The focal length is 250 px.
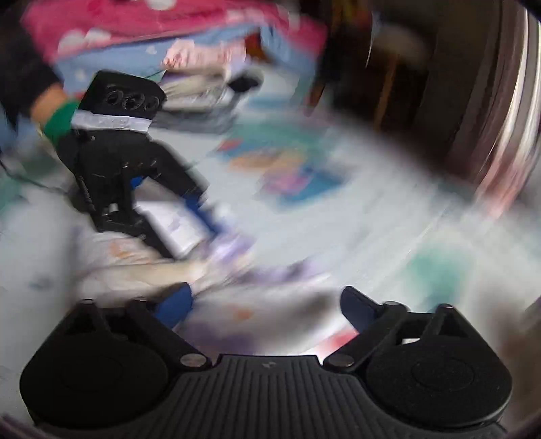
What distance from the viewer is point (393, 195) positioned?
47.7 centimetres

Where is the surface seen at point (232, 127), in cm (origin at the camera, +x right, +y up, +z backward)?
(-8.5, 25.9, -60.5)

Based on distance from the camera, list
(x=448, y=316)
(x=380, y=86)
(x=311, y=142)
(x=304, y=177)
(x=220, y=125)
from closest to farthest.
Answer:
(x=448, y=316)
(x=304, y=177)
(x=220, y=125)
(x=311, y=142)
(x=380, y=86)

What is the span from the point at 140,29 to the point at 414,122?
1.35 metres

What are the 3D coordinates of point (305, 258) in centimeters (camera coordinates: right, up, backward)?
(4.5, -3.4, -28.5)

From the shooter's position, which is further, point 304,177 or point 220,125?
point 220,125

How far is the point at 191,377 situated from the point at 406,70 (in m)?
1.33

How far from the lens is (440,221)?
1.420ft

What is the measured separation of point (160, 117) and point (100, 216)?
49.6cm

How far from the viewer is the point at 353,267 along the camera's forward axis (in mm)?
286

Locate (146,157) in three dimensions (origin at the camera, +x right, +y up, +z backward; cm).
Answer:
(-11.0, 6.5, -20.7)

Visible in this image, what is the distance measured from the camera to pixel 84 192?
161 millimetres

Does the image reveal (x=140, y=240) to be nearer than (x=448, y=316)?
No

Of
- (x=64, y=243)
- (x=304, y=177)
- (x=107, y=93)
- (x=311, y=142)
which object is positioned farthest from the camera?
(x=311, y=142)

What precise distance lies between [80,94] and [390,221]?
89.1 centimetres

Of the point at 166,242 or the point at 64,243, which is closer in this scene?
the point at 166,242

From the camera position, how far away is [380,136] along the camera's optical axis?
946mm

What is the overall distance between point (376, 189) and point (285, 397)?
1.665 feet

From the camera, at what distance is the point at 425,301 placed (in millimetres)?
255

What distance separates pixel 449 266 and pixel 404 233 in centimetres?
9.7

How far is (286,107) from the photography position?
103.0 centimetres

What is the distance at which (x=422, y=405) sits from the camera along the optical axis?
36 mm

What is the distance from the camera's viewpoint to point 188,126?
55.4 cm
